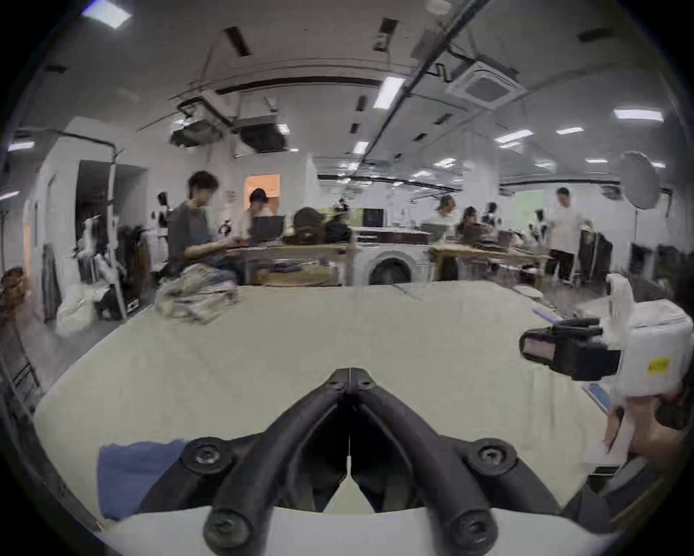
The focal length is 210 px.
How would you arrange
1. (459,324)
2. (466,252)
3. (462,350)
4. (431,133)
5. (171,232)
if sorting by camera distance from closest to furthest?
(462,350)
(459,324)
(171,232)
(466,252)
(431,133)

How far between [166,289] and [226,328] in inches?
15.85

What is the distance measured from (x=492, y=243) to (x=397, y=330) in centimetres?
173.9

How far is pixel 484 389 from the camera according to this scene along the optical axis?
13.93 inches

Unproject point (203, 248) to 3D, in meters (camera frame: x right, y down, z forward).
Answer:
(-1.033, -0.216, 1.237)

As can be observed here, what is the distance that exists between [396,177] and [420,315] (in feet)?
27.936

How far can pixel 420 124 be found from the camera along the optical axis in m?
6.299

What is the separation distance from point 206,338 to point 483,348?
0.827 m

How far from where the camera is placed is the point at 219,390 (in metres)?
0.336

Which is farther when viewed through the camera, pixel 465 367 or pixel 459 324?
pixel 459 324

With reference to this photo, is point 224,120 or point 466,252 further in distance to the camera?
point 224,120

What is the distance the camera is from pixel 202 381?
0.347 m

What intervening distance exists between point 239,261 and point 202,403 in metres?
1.505

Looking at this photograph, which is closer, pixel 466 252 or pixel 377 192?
pixel 466 252

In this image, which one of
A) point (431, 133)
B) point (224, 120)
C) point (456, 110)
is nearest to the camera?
point (224, 120)

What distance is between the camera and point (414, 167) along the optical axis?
7734 millimetres

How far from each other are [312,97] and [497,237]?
6709 mm

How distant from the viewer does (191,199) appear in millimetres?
1219

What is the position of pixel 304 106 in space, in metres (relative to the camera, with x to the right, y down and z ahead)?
(-1.432, -5.813, 5.272)

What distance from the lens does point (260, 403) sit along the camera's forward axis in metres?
0.328

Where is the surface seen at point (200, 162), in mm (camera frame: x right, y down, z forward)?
(-4222, -3333, 4299)

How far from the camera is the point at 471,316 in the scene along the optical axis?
72.0cm

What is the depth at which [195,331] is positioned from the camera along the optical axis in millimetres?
529
